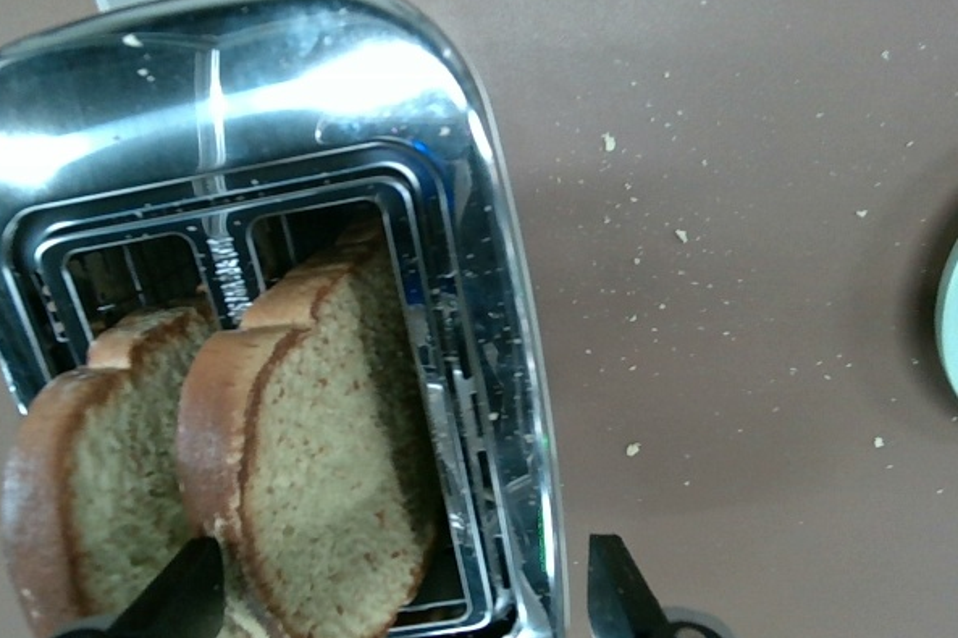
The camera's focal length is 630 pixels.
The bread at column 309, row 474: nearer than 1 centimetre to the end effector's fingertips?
no

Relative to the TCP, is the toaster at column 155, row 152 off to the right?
no

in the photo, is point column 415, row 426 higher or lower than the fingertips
higher

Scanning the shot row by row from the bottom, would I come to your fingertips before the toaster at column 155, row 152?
yes

